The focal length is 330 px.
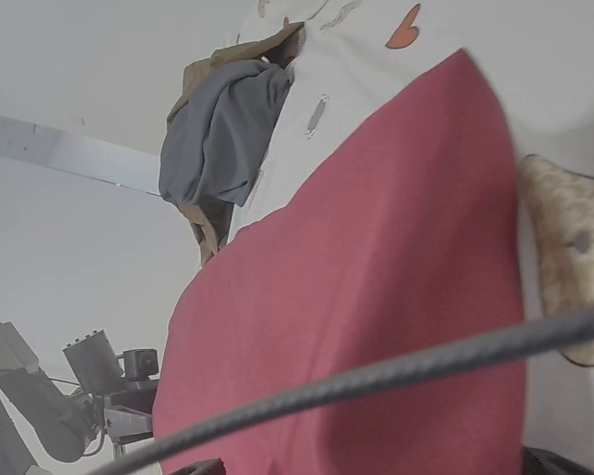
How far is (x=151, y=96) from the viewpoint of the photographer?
1.595 metres

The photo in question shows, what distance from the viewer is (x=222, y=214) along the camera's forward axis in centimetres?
59.6

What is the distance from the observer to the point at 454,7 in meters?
0.155

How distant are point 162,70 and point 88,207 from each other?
2.154 metres

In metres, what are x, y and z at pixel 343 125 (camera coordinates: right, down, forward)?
(0.031, -0.082, 0.241)

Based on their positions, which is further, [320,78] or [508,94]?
[320,78]

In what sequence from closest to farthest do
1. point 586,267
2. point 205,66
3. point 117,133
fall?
point 586,267 → point 205,66 → point 117,133

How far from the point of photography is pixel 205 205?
0.581 meters

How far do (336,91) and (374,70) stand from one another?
68 mm

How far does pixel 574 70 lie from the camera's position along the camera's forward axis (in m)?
0.078

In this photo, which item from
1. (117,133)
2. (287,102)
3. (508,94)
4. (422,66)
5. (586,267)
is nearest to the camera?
(586,267)

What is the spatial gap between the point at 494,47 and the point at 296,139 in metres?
0.254

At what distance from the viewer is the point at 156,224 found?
3274 mm

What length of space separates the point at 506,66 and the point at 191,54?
1.483m

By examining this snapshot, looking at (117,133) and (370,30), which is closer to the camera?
(370,30)

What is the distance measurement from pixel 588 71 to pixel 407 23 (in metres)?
0.158

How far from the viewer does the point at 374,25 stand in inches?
10.17

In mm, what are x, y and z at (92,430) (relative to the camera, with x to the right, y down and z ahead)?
(-265, 219, 343)

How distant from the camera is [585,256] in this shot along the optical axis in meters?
0.060

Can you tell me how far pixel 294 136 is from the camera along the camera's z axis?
1.199ft

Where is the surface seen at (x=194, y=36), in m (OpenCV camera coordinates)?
(-0.416, -0.778, 1.221)

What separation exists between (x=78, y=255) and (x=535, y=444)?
3391 millimetres

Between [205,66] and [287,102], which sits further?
[205,66]
